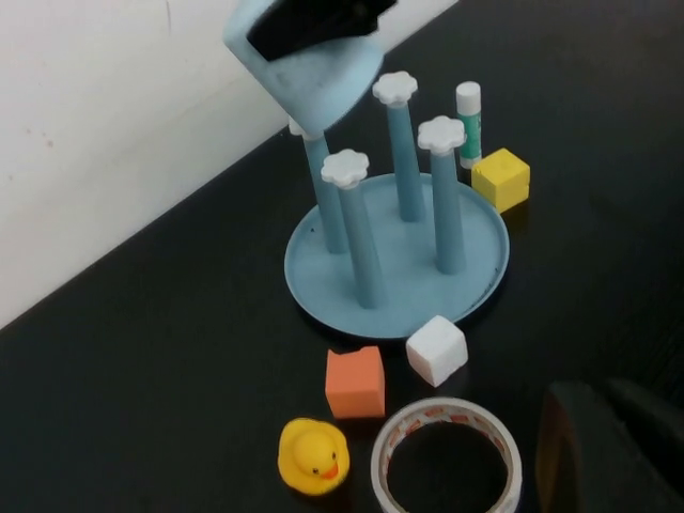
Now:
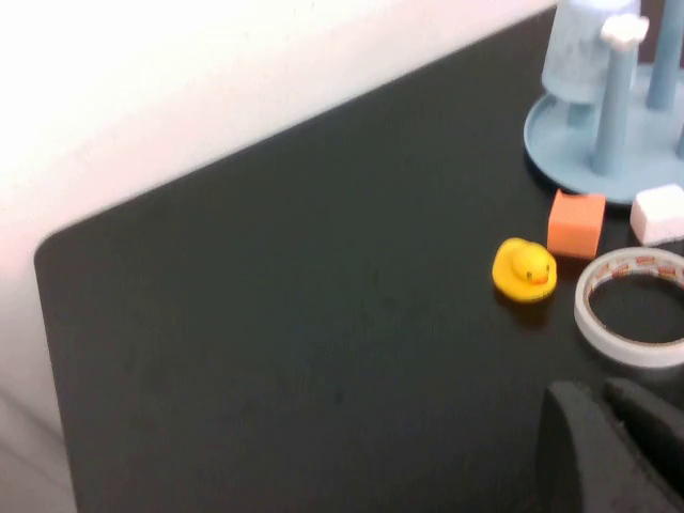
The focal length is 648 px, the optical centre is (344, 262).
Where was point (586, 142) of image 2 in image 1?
[348, 272]
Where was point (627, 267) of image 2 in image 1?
[419, 422]
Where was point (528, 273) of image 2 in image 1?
[314, 469]
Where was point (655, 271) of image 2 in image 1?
[448, 420]
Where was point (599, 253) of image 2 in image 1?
[387, 407]
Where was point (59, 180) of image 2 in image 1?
out of view
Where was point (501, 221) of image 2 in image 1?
[278, 391]
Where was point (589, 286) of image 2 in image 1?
[384, 460]
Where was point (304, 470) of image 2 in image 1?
out of view
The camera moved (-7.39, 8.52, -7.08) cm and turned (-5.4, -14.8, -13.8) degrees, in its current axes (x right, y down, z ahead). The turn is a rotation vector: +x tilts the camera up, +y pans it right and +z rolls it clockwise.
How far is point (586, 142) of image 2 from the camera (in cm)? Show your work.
Match in image 1: (348, 272)
Lens distortion: small
Corrected for the turn = (348, 272) rotated by (5.4, 14.8, 13.8) degrees = (523, 232)
Shift in y = 232 − 142 = 90 px
Pixels from centre = 232 − 262 = -30 px
Depth = (focal length × move down − pixels from centre × move ahead) ÷ shift = (648 × 8.52 − (-30) × (-7.08)) ÷ 90 = (5520.96 − 212.4) ÷ 90 = 5308.56 ÷ 90 = 59.0 cm
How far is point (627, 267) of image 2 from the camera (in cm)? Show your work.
Match in image 1: (419, 422)
Lens distortion: small
Corrected for the turn = (419, 422) rotated by (5.4, 14.8, 13.8) degrees = (557, 400)
Shift in y = 400 − 267 = 133 px
Pixels from centre = 400 − 262 = 138 px
Depth = (focal length × move down − pixels from centre × move ahead) ÷ shift = (648 × 8.52 − 138 × (-7.08)) ÷ 133 = (5520.96 − (-977.04)) ÷ 133 = 6498 ÷ 133 = 48.9 cm
